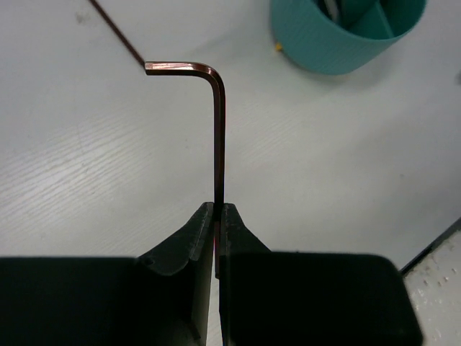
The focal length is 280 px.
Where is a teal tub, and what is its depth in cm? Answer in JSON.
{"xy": [318, 43], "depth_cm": 28.3}
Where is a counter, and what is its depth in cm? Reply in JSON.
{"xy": [86, 159], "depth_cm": 28.3}
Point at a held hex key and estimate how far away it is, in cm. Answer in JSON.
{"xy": [218, 130], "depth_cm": 12.1}
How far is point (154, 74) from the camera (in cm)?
10.9
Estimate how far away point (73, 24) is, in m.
0.30
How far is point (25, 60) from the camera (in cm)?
28.2
